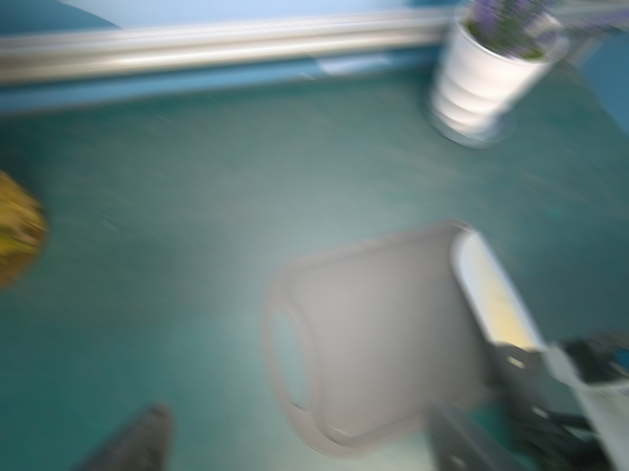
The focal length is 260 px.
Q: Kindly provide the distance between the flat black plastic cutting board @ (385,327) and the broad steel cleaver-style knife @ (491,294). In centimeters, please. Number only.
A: 13.7
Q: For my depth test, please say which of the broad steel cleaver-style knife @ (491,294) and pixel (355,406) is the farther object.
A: broad steel cleaver-style knife @ (491,294)
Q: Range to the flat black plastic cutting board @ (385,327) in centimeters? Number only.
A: 30.0
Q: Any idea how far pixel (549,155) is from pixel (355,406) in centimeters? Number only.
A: 46.0
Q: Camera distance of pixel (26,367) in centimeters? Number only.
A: 23.7
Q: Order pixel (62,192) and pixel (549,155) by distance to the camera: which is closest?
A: pixel (62,192)
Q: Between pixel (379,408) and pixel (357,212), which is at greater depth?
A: pixel (357,212)
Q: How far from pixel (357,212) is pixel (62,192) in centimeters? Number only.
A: 36.7
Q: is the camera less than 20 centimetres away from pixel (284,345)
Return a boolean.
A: False
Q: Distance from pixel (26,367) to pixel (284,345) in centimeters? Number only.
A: 25.3
